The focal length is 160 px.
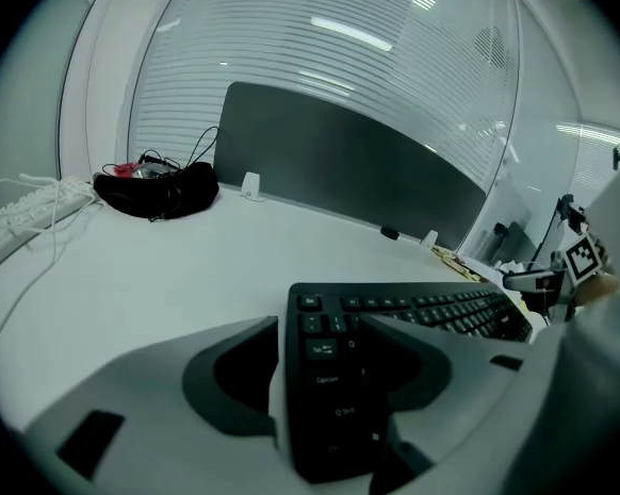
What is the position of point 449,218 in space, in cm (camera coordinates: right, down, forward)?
(43.0, -8.5, 39.4)

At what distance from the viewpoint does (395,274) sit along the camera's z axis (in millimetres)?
257

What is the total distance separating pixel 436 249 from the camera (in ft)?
1.41

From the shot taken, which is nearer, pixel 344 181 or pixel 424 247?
pixel 344 181

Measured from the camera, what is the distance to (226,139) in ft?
0.98

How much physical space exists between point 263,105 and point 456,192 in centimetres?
55.2

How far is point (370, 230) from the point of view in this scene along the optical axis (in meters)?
0.40

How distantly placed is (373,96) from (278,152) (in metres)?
0.28

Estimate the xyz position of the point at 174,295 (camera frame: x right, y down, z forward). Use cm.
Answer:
(-12.5, 4.5, 12.2)

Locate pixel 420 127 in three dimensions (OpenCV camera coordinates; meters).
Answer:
(0.291, -0.321, 0.307)

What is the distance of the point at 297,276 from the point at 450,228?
0.52m

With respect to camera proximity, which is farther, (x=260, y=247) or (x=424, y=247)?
(x=424, y=247)

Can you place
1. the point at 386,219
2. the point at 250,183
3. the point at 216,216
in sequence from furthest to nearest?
the point at 386,219, the point at 250,183, the point at 216,216

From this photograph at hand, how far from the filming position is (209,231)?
0.691 ft

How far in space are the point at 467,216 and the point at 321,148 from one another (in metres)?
0.51

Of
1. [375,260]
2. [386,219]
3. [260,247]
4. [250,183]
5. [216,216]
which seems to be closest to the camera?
[260,247]

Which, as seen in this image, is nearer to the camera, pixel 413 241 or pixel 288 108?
pixel 288 108

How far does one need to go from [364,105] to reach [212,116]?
374 mm

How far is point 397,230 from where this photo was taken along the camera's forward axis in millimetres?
422

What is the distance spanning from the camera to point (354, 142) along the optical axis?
11.93 inches

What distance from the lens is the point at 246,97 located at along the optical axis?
0.25 metres

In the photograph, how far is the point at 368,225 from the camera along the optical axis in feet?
1.36

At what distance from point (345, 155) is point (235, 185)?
26.8 centimetres
